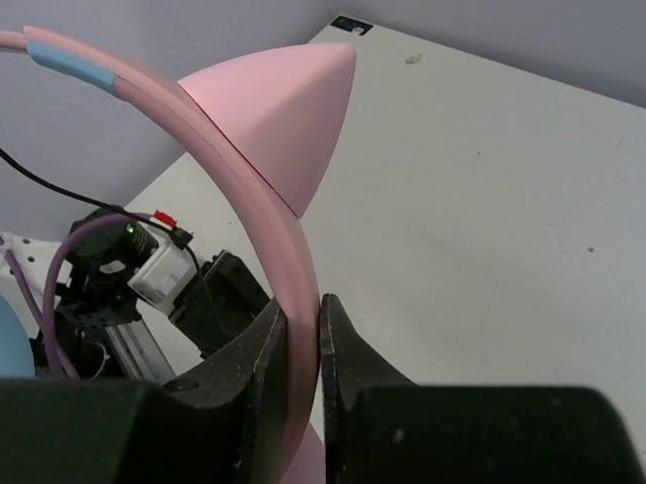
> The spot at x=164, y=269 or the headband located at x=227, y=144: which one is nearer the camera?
The headband located at x=227, y=144
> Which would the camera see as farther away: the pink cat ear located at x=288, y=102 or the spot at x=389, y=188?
The spot at x=389, y=188
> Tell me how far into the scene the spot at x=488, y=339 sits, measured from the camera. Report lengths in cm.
49.9 centimeters
